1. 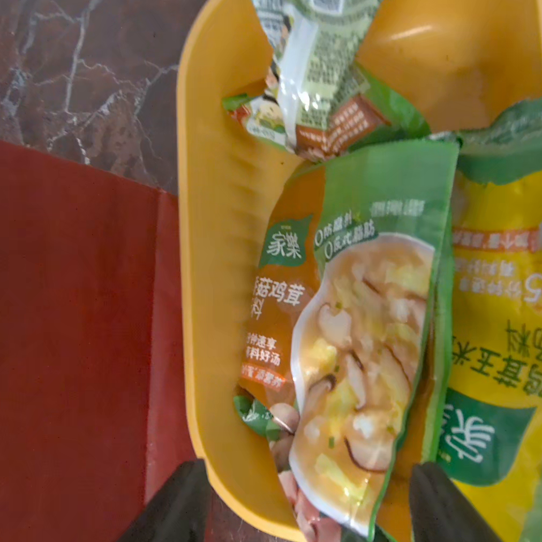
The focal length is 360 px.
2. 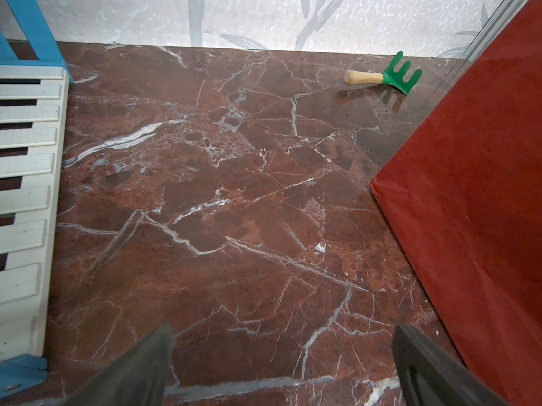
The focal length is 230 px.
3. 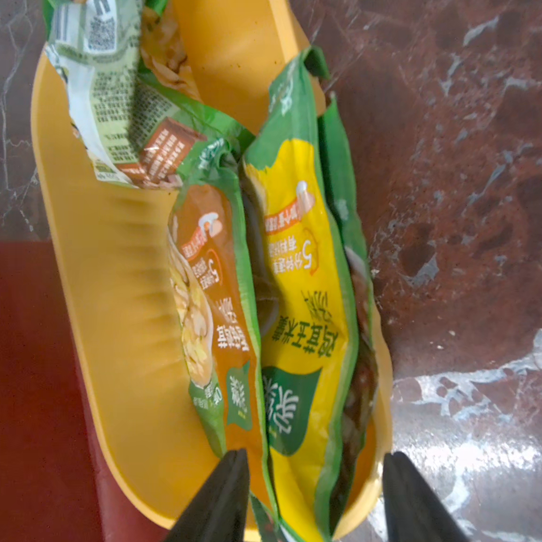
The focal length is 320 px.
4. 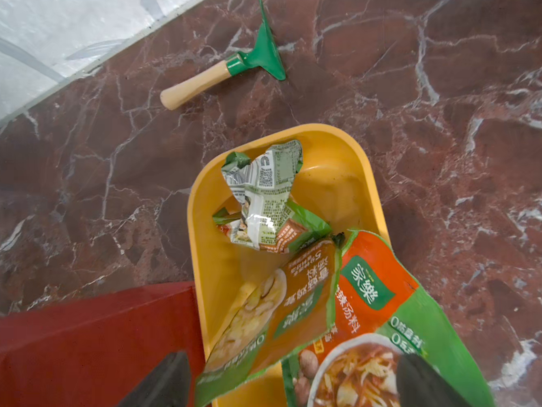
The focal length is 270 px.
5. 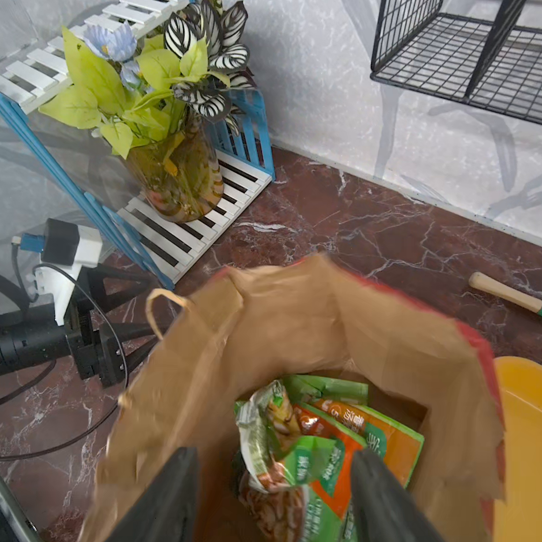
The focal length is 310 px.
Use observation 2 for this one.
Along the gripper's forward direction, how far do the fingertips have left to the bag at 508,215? About 8.2 centimeters
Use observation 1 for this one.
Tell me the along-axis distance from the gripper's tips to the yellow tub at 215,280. About 11.0 centimeters
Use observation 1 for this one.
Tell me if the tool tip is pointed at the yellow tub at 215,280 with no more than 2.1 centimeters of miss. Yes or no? No
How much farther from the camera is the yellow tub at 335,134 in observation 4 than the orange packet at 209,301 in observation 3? 6.9 centimeters
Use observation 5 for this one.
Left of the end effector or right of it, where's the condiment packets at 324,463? Right
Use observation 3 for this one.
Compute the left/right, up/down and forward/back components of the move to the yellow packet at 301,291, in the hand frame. Left 0.5 centimeters, then up 3.6 centimeters, then forward 3.6 centimeters
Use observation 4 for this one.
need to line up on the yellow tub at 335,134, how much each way Right 3.3 centimeters, then up 4.0 centimeters
